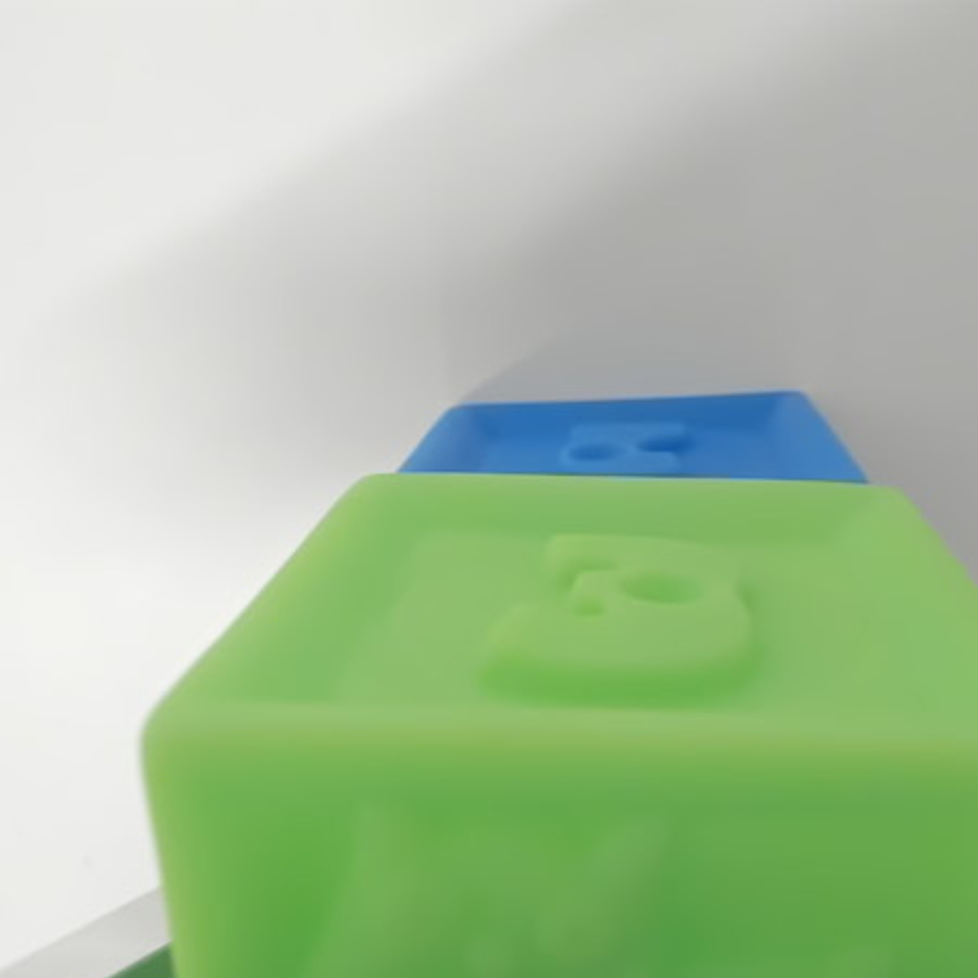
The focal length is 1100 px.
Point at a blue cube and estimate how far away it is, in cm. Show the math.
Position in the image: (768, 433)
Edge pixels: (434, 427), (838, 437)
Size in pixels = sqrt((838 - 434)^2 + (437 - 427)^2) = 404 px
Real size: about 5.6 cm
Depth = focal length * real size / size in pixels = 1100 * 5.6 / 404 = 15.2 cm
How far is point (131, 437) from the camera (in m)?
0.167
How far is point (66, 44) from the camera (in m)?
0.151
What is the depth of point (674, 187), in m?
0.156
